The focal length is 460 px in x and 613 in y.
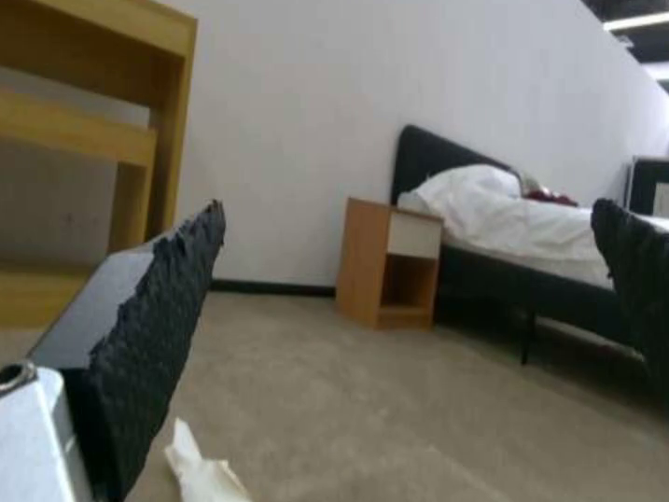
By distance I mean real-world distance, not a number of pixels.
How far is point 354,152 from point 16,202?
1.497 m

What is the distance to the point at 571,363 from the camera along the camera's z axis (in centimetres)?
211.3

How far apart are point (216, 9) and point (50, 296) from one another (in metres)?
1.129

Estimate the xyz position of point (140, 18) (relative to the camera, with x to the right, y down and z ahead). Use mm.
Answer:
(-608, -555, 1474)

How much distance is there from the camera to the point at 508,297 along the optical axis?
204.8 centimetres

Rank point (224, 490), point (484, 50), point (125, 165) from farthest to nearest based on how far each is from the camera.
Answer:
point (484, 50)
point (125, 165)
point (224, 490)

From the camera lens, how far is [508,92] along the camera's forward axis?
320.6 cm

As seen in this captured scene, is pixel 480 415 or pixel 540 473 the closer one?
pixel 540 473

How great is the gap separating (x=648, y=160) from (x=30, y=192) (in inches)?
195.93

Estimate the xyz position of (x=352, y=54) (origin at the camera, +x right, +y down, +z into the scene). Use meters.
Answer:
(0.104, -0.800, 2.431)

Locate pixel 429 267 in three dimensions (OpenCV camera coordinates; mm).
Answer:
(480, 58, 2243)

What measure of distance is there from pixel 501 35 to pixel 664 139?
10.570 ft

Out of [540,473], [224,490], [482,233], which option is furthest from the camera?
[482,233]

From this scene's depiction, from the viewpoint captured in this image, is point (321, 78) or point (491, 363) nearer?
point (491, 363)

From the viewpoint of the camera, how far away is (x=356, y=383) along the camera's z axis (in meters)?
1.415

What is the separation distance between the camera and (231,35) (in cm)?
207.0

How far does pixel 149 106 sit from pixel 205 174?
348 millimetres

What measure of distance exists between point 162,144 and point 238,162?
0.550 metres

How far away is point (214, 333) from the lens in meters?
1.613

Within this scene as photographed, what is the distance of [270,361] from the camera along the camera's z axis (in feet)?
4.788

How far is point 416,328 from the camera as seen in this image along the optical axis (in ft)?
7.222

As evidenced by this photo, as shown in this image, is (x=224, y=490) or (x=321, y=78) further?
(x=321, y=78)

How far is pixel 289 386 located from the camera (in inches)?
51.25
